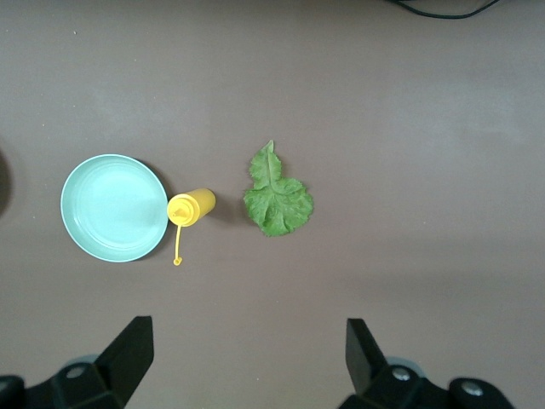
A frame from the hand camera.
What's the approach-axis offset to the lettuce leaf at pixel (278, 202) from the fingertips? 17.3 inches.
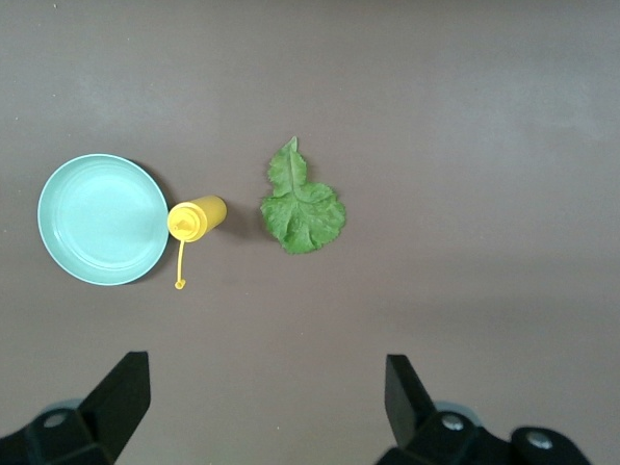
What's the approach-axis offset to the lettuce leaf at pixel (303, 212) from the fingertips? 17.4 inches.
